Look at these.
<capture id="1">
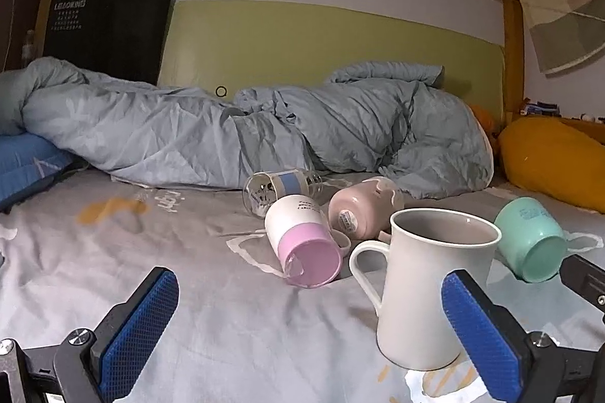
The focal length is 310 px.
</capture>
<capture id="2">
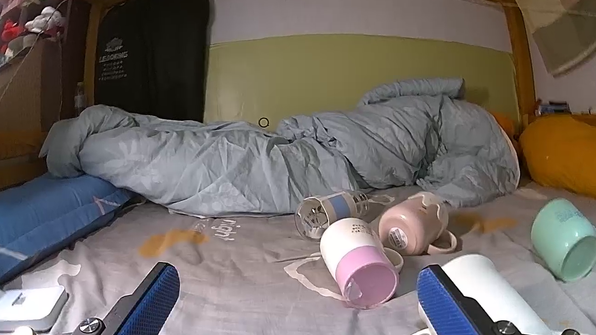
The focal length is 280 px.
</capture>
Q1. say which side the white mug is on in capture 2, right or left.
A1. right

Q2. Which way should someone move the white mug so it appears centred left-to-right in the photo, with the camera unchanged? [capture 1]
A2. left

